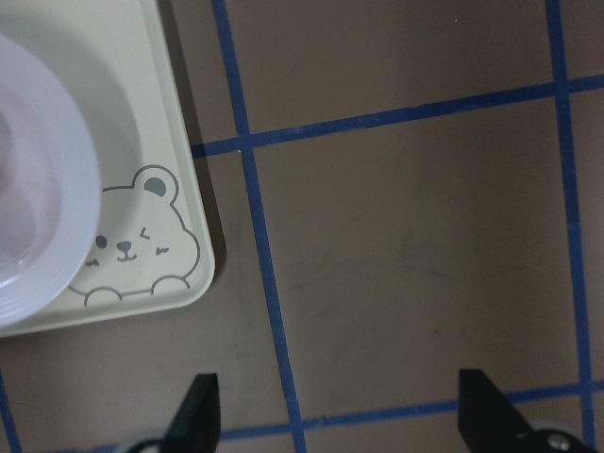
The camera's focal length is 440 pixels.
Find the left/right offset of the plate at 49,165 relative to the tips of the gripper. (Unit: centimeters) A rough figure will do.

left 21

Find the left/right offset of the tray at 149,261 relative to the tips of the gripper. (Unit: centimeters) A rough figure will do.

left 14

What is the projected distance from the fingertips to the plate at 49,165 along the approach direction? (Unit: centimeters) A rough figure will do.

19

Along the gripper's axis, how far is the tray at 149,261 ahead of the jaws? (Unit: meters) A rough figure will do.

0.19

